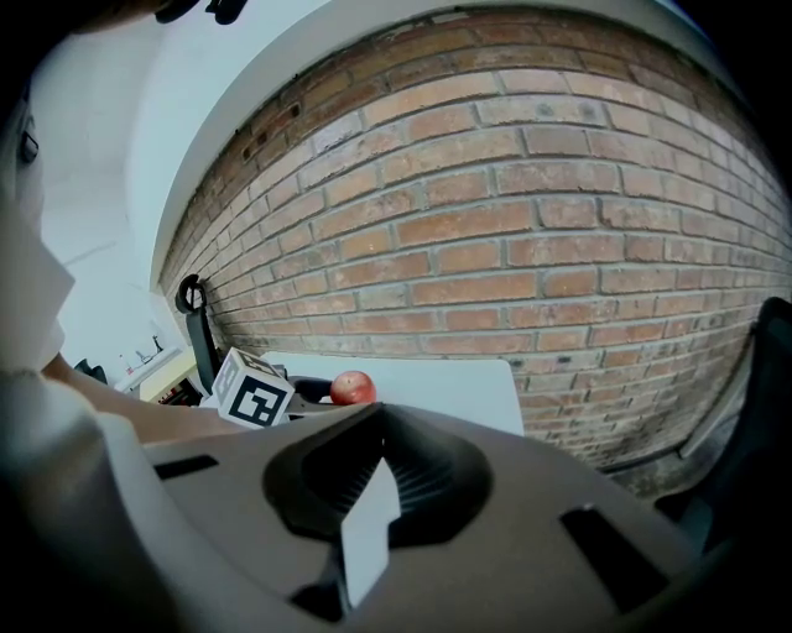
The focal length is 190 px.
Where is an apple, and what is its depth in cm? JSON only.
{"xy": [352, 388], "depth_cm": 28.6}
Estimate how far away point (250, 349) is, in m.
0.717
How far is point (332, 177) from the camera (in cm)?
30.6
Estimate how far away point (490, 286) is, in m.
0.305
